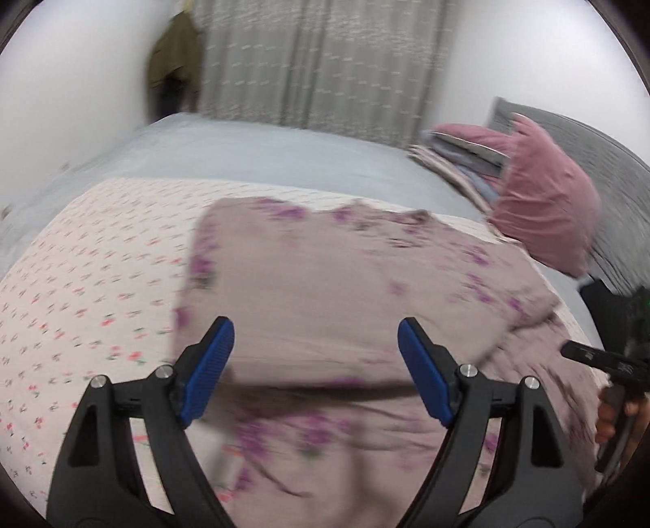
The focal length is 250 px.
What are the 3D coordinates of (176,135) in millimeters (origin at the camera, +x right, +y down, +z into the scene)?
(-550, -488, 801)

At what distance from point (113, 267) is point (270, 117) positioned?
2.109 metres

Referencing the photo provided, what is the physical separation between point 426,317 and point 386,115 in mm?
2363

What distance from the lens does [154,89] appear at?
1389 millimetres

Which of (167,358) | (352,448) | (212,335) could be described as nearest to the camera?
(212,335)

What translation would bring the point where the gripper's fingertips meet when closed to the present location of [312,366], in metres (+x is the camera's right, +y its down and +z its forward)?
(-0.001, 0.034, 0.017)

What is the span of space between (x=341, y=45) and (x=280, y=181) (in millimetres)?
1968

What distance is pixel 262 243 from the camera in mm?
210

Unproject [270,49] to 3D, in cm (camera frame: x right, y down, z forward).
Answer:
(-37.4, -175.2, 153.8)

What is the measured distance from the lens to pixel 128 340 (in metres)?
0.179

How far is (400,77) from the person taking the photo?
1793 mm

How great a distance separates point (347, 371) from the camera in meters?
0.150

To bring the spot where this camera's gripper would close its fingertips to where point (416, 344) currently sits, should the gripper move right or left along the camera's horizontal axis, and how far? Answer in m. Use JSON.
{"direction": "right", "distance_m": 0.040}

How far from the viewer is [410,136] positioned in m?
2.166

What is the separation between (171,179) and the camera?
47.2cm

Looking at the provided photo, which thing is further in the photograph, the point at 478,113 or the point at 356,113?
the point at 356,113

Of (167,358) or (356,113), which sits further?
(356,113)

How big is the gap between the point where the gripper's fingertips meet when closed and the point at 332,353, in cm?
4.2

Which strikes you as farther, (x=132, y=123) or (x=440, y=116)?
(x=440, y=116)

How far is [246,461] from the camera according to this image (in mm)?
120

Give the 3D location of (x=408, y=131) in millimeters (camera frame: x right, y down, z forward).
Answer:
(935, -1247, 2135)

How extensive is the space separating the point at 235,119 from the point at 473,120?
6.679 ft

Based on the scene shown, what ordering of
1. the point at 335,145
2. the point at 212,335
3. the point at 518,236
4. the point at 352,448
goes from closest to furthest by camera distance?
1. the point at 212,335
2. the point at 352,448
3. the point at 518,236
4. the point at 335,145

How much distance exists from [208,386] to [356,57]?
2.437 meters

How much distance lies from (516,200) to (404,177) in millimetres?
411

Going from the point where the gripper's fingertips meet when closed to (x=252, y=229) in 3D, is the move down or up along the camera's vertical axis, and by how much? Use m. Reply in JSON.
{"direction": "up", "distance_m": 0.060}

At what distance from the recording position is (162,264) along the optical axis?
10.67 inches
